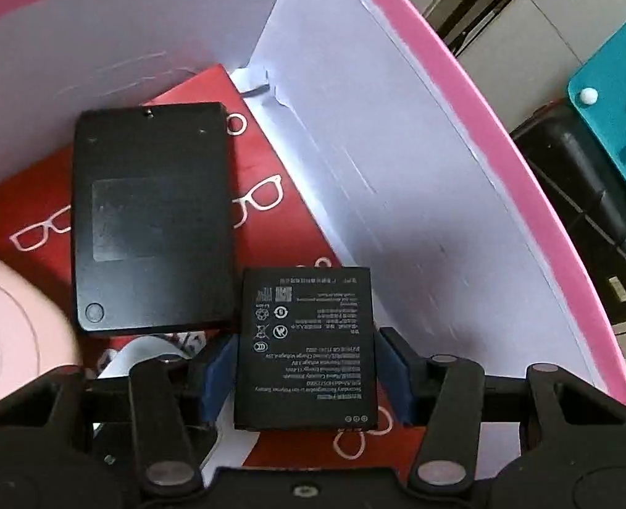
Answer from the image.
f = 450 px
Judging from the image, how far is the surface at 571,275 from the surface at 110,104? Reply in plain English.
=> The distance of the surface at 571,275 from the surface at 110,104 is about 176 mm.
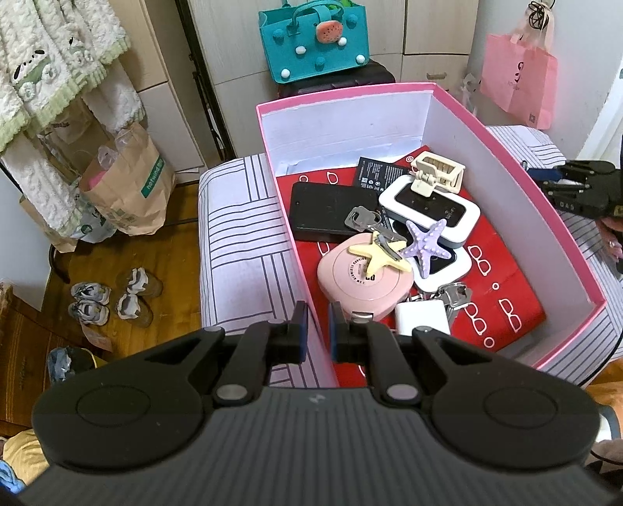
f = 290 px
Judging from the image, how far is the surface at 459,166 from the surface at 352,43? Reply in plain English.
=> The distance of the surface at 459,166 from the surface at 352,43 is about 642 mm.
